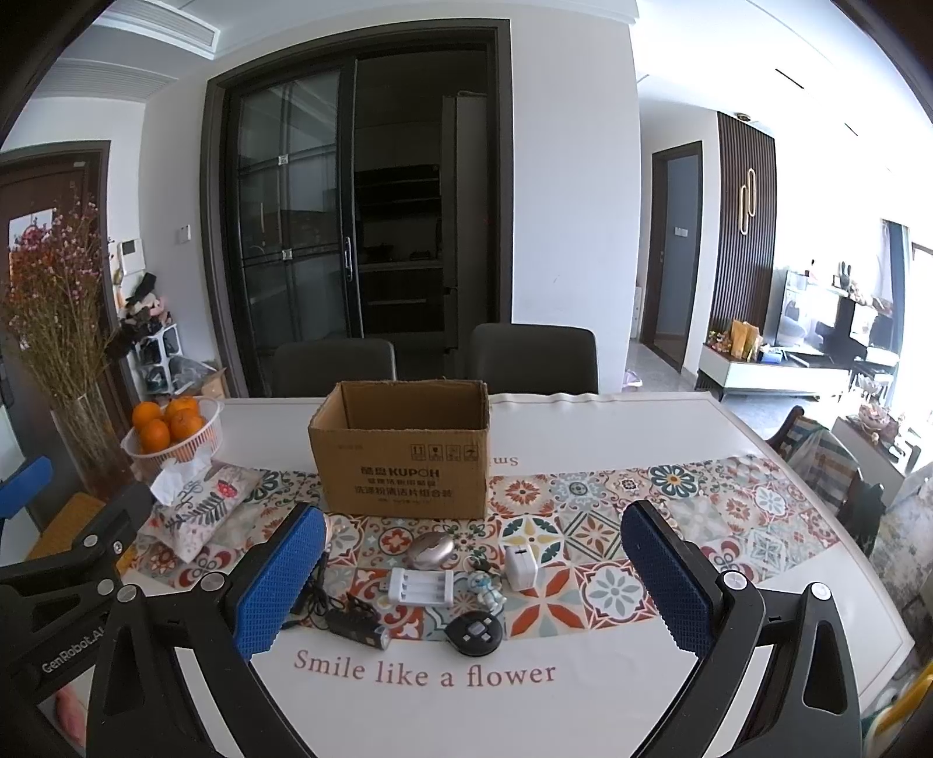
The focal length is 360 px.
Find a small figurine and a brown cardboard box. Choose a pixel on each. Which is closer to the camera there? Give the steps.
Small figurine: pixel (481, 585), depth ≈ 36.8 cm
Brown cardboard box: pixel (396, 448), depth ≈ 42.9 cm
Depths: 36.8 < 42.9
Closer to the camera: small figurine
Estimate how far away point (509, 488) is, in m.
0.553
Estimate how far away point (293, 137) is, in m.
1.244
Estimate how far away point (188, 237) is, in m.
1.314
